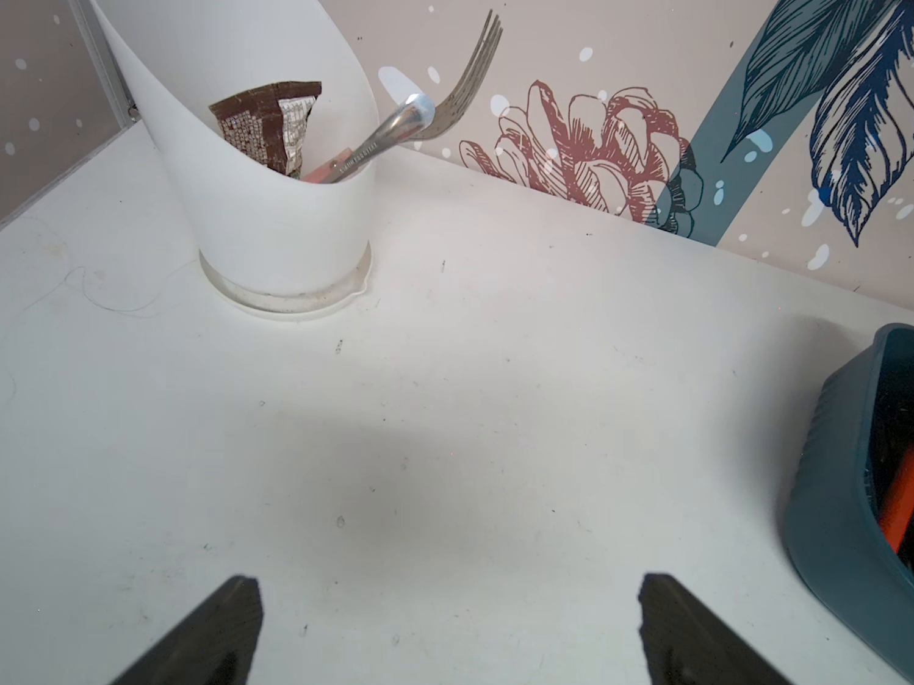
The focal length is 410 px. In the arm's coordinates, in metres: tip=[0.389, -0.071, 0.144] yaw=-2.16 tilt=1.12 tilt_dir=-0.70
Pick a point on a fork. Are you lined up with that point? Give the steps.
Fork: at (447, 107)
Where the gripper would land if lowered vertically: (391, 640)
Gap right in the picture ~ -0.004 m
Gap up in the picture ~ 0.225 m
Picture right, in the arm's axes = (cos(yaw), sin(yaw)) = (cos(-2.16), sin(-2.16)) = (-0.556, -0.831)
Picture up, in the arm's axes = (-sin(yaw), cos(yaw)) = (0.831, -0.556)
Move = gap right * picture right + gap up * picture up = -0.004 * (-0.556, -0.831) + 0.225 * (0.831, -0.556) = (0.189, -0.122) m
New position = tip + move = (0.389, -0.071) + (0.189, -0.122) = (0.578, -0.193) m
Length of the move = sqrt(0.189**2 + (-0.122)**2) = 0.225 m
Lined up (within 0.02 m)? 0.225 >= 0.02, so no
